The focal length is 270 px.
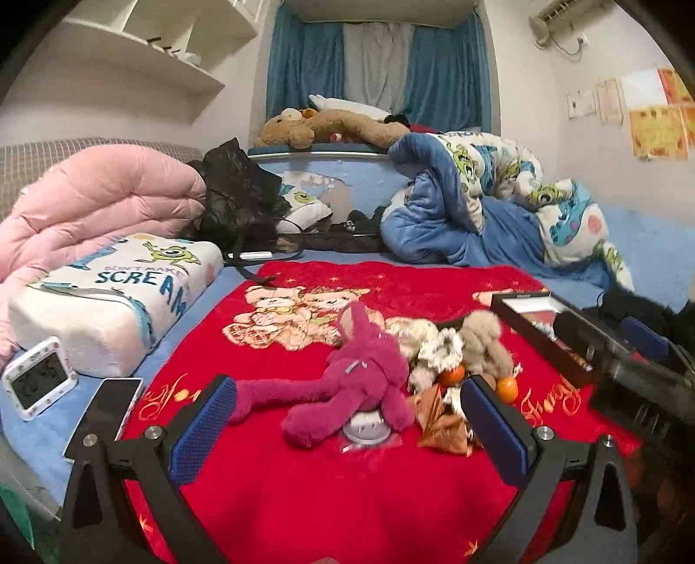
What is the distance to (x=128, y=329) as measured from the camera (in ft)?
0.937

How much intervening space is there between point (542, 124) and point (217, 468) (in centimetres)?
197.4

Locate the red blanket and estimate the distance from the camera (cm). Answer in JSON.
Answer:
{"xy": [347, 499], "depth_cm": 17.5}

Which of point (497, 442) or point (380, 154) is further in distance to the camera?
point (380, 154)

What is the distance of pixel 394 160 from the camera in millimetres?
1048

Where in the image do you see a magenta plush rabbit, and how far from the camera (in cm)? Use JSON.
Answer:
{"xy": [355, 382], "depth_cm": 26.0}

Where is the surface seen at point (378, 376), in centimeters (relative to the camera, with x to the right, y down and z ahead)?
(3.2, 8.2, 26.7)

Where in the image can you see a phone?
[106,411]

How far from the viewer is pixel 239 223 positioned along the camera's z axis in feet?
2.904

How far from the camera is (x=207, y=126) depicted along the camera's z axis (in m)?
1.242

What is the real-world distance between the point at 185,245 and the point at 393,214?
0.760 m

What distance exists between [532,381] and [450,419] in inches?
7.60

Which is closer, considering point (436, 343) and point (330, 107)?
point (436, 343)

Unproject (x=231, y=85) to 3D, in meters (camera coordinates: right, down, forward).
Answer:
(-0.723, -1.314, 1.135)

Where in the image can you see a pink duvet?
(95, 203)

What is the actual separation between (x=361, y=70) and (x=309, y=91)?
44.8cm

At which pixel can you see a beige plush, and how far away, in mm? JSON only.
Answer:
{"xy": [482, 343], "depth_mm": 314}

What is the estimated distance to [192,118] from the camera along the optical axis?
1.206 metres

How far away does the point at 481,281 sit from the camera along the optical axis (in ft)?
2.412

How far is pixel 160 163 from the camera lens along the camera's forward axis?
0.714 meters

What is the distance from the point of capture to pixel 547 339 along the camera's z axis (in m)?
0.360

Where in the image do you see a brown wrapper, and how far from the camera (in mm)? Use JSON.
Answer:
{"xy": [443, 422], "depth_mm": 232}

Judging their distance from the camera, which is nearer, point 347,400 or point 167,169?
point 347,400
